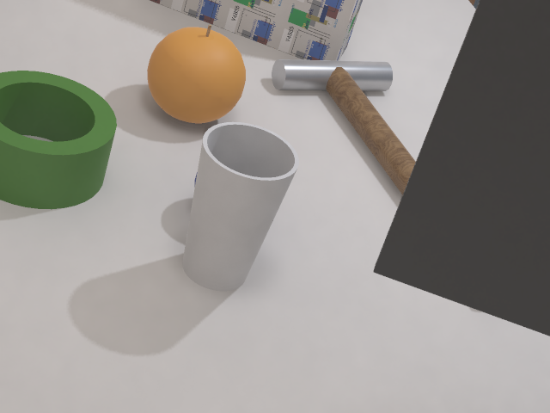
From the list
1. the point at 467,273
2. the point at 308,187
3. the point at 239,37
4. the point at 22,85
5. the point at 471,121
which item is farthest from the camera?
the point at 239,37

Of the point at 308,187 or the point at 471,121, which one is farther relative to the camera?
the point at 308,187

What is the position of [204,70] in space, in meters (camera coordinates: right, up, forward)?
(-0.056, 0.107, 1.068)

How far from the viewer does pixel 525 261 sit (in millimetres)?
769

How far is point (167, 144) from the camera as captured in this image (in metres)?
1.08

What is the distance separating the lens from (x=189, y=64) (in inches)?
42.03

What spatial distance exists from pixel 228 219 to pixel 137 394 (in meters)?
0.14

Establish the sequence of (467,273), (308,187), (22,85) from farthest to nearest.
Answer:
(308,187), (22,85), (467,273)

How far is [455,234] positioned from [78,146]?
312 mm

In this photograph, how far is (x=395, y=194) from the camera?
1112 millimetres

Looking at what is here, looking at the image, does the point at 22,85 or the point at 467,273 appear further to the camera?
the point at 22,85

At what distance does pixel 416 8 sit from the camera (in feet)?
4.63

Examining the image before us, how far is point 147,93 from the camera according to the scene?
1.14m

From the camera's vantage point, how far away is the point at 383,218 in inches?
42.44

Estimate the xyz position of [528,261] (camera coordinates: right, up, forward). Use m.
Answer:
(0.143, -0.031, 0.769)

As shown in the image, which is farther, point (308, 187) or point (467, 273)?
point (308, 187)

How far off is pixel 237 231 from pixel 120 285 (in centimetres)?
8.9

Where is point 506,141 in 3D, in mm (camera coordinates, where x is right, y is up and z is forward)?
(125, 35, 733)

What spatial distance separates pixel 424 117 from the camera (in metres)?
1.23

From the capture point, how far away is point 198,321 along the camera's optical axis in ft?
3.01

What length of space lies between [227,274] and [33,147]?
0.16 m

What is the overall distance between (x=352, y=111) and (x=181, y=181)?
0.19 m

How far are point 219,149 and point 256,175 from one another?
0.113ft
